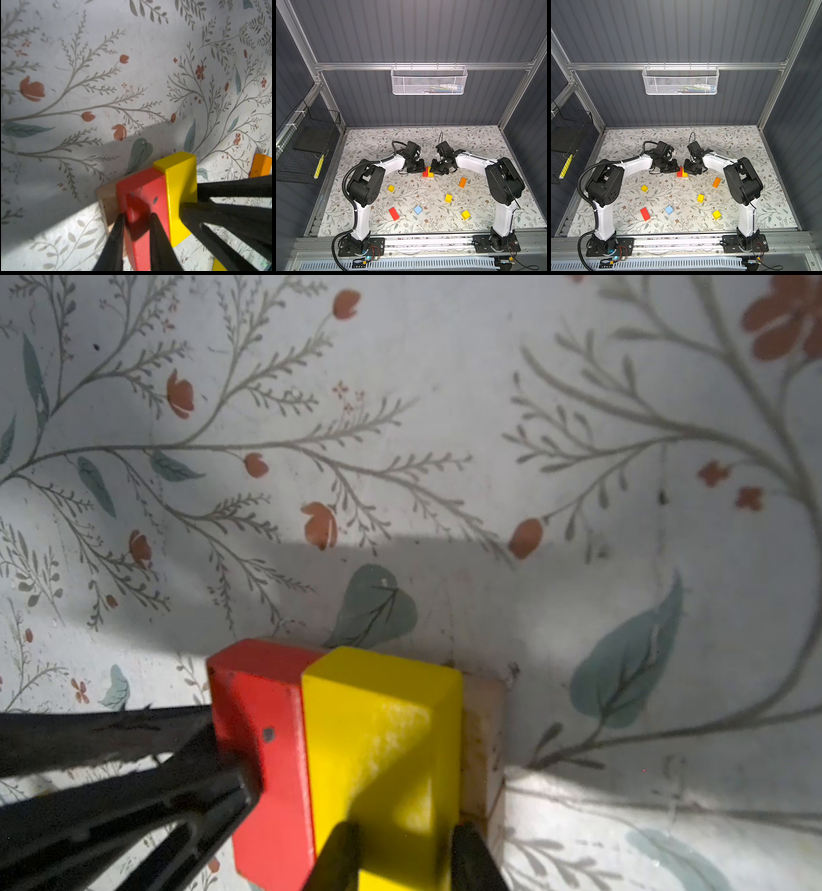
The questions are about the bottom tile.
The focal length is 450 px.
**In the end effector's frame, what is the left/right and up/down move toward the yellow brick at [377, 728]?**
Left by 0.4 centimetres, then up by 2.8 centimetres

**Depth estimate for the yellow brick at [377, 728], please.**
Approximately 8.5 centimetres

